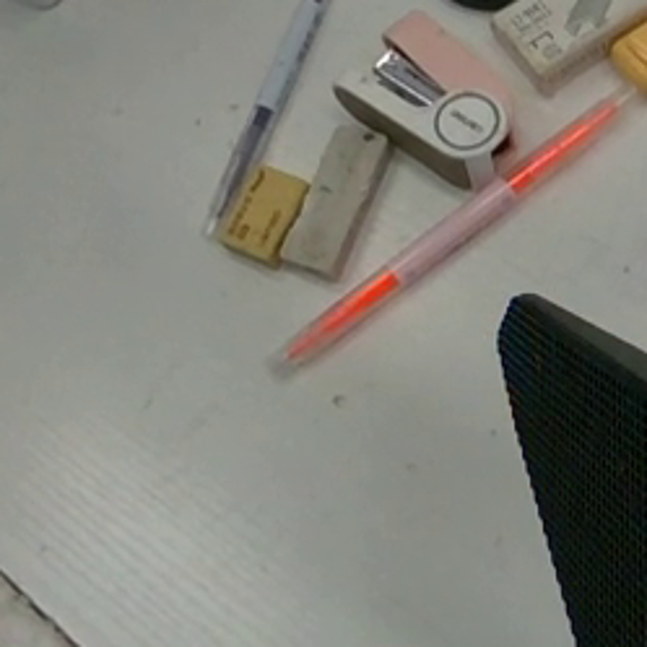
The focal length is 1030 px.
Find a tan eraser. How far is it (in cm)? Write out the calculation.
Pixel: (268, 206)
Opposite edges: (247, 253), (280, 171)
Size in pixels = sqrt((280 - 247)^2 + (253 - 171)^2) = 88 px
Real size ≈ 3.2 cm
Depth = focal length * real size / size in pixels = 1030 * 3.2 / 88 = 37.5 cm
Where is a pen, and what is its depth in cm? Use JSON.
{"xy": [307, 16], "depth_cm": 39.5}
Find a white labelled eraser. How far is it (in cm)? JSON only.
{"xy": [562, 24], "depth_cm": 34.5}
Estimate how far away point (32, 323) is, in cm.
39.1
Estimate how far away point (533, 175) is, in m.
0.34
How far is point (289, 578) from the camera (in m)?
0.32
